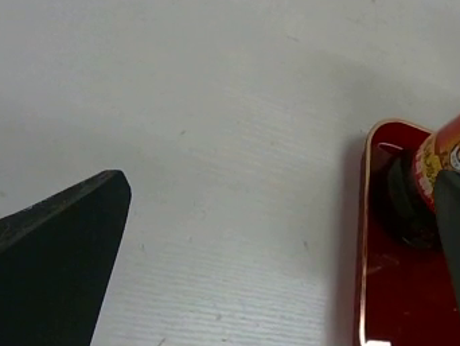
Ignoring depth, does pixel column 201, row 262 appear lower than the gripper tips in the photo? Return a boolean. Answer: true
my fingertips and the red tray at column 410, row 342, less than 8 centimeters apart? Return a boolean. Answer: false
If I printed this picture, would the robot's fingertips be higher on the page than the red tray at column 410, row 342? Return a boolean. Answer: true
